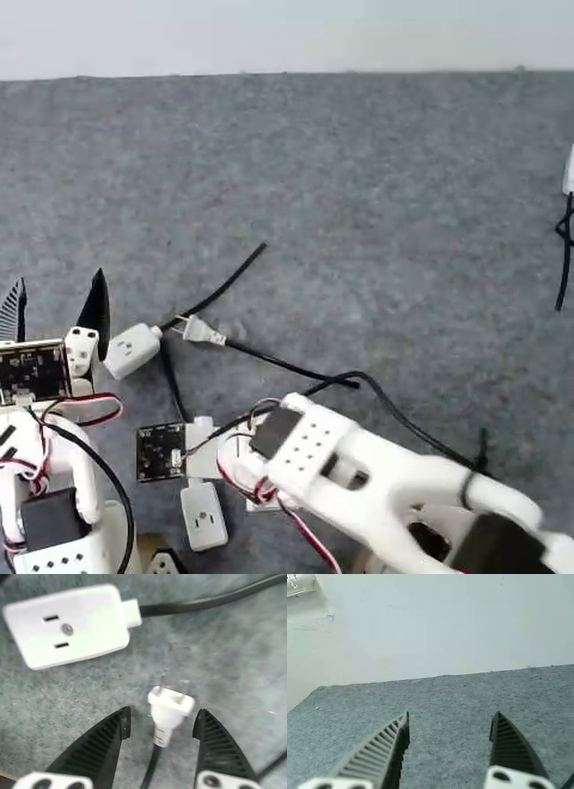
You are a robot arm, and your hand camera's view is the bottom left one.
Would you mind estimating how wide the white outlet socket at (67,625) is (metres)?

0.029m

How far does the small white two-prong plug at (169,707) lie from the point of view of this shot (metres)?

0.114m

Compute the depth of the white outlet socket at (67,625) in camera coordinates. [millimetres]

87mm

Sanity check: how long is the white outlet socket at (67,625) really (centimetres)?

5.5cm

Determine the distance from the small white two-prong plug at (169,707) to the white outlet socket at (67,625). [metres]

0.066m

